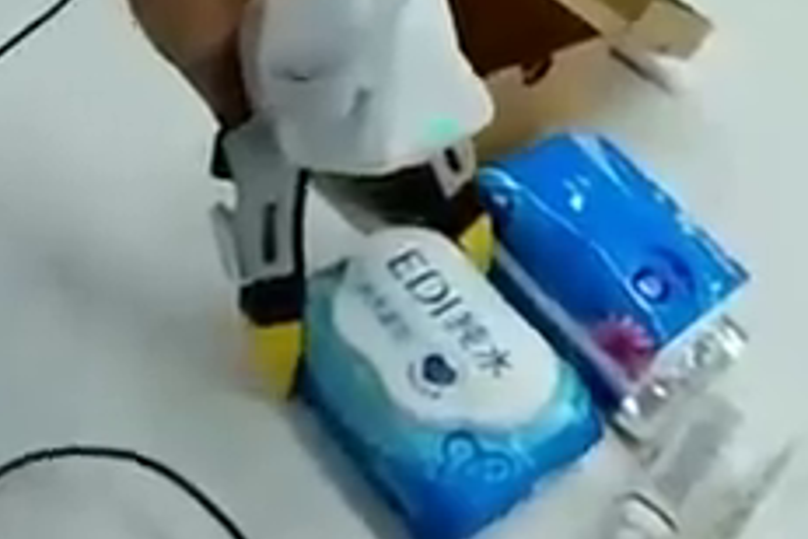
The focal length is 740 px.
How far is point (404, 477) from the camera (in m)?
0.300
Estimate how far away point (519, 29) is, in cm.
46.1
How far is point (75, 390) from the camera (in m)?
0.341
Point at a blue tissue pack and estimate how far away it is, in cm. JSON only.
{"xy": [424, 376], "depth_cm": 30.3}
